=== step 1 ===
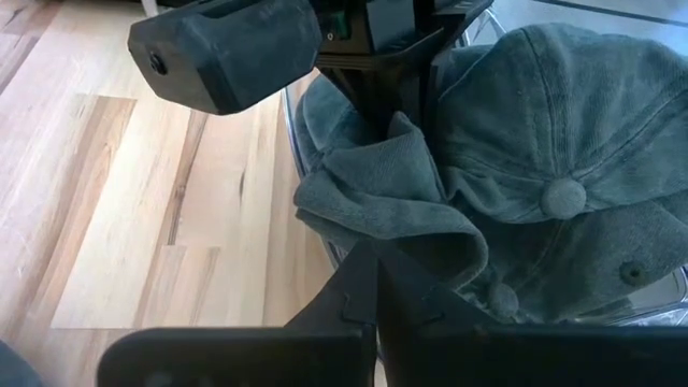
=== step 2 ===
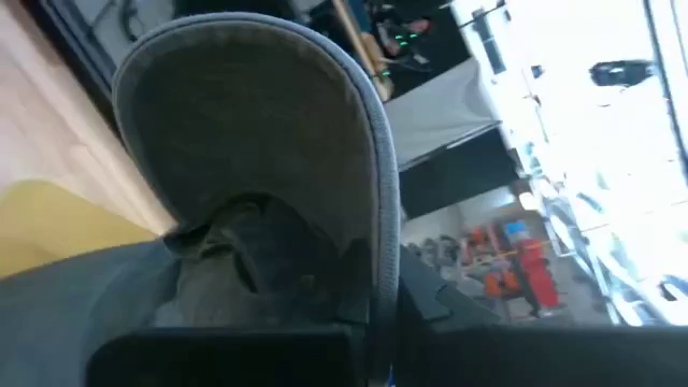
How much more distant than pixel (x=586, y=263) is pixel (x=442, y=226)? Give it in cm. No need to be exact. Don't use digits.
eighty-one centimetres
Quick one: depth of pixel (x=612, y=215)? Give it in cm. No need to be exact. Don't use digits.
four hundred nine centimetres
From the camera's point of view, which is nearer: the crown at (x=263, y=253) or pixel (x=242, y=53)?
pixel (x=242, y=53)
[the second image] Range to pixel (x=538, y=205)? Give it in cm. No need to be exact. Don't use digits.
four hundred forty-one centimetres
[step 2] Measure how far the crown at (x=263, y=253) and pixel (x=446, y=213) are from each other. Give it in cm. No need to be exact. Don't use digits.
five hundred twenty centimetres
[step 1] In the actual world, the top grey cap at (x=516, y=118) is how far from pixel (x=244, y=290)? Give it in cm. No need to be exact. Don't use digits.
eighteen centimetres
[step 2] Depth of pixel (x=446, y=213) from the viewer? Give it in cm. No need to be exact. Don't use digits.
five hundred ten centimetres
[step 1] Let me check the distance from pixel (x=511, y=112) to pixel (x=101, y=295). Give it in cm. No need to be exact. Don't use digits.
twenty-four centimetres
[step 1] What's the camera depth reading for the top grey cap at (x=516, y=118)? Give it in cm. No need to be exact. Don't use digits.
fifteen centimetres
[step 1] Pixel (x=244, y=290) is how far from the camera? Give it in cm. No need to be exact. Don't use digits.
twenty-two centimetres
